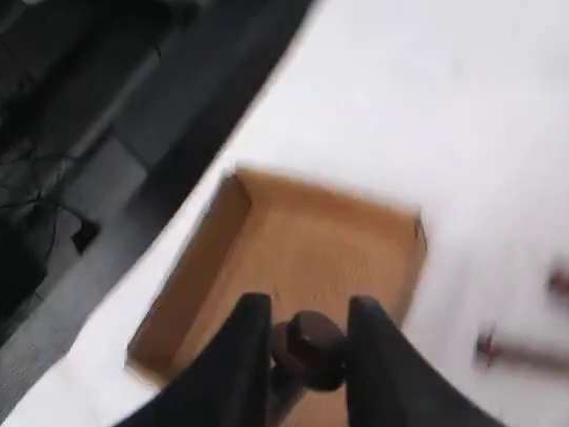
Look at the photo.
1. For the surface at (x=47, y=287) and the bolt at (x=312, y=346), how much farther from the camera is the first?
1401 millimetres
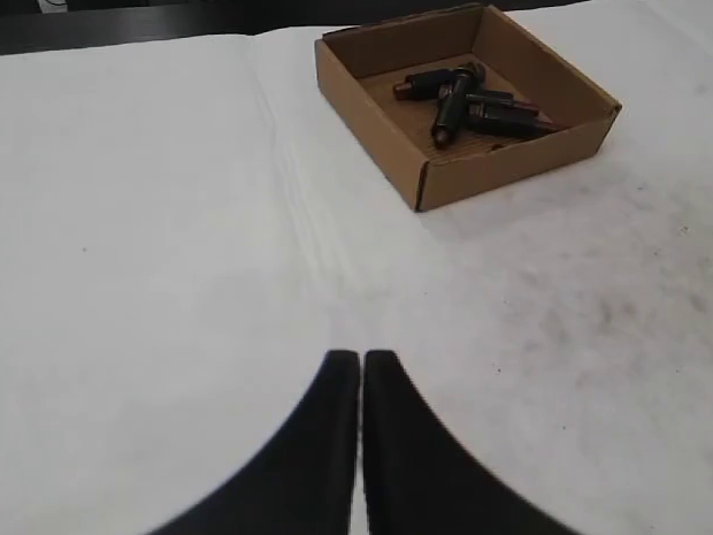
2. For the surface at (x=572, y=81) and the surface at (x=330, y=499), how much farther from the camera is the first?
323 millimetres
